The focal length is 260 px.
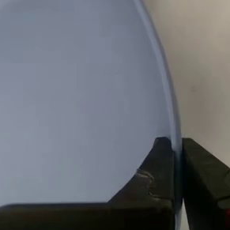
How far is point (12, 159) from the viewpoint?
18.5 cm

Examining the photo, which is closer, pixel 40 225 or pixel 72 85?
pixel 40 225

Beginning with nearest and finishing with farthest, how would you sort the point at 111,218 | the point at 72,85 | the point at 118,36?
the point at 111,218 < the point at 118,36 < the point at 72,85

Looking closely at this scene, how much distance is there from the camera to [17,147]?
181 millimetres

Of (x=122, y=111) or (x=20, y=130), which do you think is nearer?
(x=122, y=111)

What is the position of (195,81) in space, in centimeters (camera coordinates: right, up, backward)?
(5.1, 2.1, -15.9)

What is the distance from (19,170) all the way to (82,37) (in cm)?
10.1

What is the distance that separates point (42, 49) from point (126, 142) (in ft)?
0.25

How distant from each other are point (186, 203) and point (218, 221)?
0.03 metres

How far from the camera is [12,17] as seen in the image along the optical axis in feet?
0.54

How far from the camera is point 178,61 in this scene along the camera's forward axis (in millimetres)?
162

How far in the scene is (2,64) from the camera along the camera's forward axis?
0.586ft

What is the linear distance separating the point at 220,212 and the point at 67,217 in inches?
1.35

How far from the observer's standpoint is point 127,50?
116 mm

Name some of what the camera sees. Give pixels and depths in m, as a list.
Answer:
- medium blue plate [47, 97]: 0.159 m

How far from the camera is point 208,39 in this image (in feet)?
0.50

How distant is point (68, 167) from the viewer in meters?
0.15

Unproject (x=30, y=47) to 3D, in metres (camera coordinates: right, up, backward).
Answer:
(-0.050, 0.041, -0.161)
